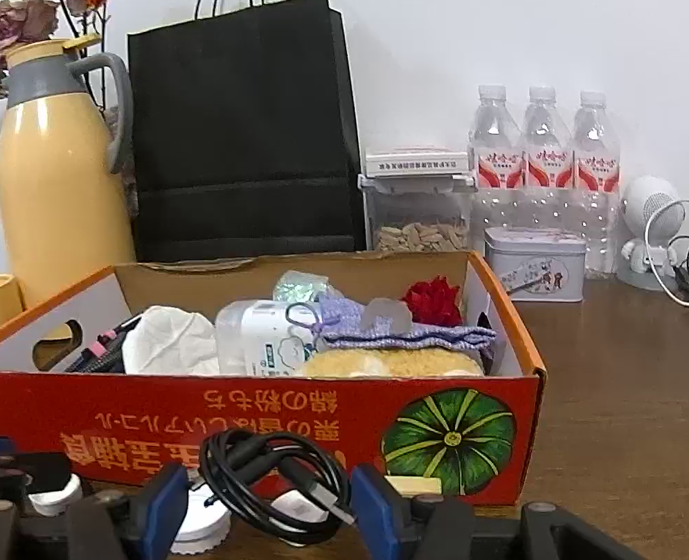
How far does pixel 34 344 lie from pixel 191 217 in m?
0.280

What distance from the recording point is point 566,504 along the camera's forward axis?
0.219m

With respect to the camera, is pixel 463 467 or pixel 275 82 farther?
pixel 275 82

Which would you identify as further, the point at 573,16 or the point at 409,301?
the point at 573,16

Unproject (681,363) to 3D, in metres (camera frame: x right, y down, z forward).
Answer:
(0.283, 0.057, 0.358)

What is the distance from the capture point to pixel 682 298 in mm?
509

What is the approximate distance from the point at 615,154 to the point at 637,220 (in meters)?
0.081

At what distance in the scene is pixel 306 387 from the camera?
211 mm

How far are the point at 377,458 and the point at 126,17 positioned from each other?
68.3 centimetres

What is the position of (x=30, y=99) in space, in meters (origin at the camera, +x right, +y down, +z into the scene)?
(-0.302, -0.194, 0.425)

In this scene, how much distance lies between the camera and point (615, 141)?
544 millimetres

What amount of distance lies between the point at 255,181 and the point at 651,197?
46.2cm

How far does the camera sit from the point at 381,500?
3.97 inches

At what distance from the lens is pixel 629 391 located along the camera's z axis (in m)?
0.322

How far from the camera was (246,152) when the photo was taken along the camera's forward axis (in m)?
0.547

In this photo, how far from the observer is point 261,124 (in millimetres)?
536

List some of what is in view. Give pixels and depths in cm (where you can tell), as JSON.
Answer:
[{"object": "coiled black USB cable", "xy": [273, 486]}, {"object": "red cardboard box", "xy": [145, 427], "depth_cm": 22.6}, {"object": "tin", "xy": [537, 261], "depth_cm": 50.3}]

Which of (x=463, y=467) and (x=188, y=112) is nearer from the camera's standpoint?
(x=463, y=467)
